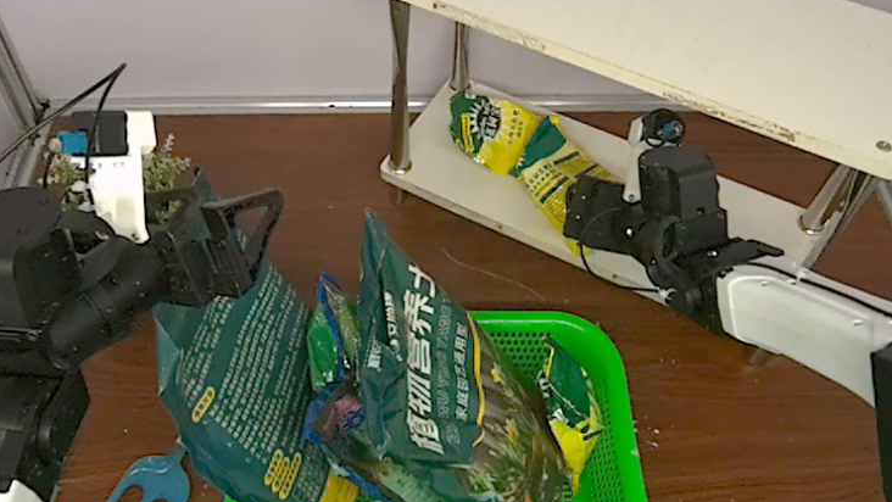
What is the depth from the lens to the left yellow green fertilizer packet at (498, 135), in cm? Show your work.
Physical size ≈ 12.9 cm
Opposite edges: (446, 119), (551, 151)
Apparent size = √((551 − 446)² + (151 − 119)²) = 110 px
Focal length ≈ 880 px
Depth = focal length × physical size ÷ apparent size = 880 × 12.9 ÷ 110 = 103.2 cm
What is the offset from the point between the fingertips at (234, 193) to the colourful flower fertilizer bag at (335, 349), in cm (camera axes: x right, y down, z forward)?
7.3, 13.9, 8.8
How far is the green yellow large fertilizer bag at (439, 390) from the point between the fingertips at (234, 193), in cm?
23.2
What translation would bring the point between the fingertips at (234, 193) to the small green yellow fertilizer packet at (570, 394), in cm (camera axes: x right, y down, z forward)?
29.4, 19.3, 14.9
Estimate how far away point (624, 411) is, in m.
0.84
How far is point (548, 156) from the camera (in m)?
1.03
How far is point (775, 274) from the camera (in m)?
0.65
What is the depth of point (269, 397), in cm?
75.1
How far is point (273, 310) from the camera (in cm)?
79.5
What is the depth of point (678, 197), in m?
0.74
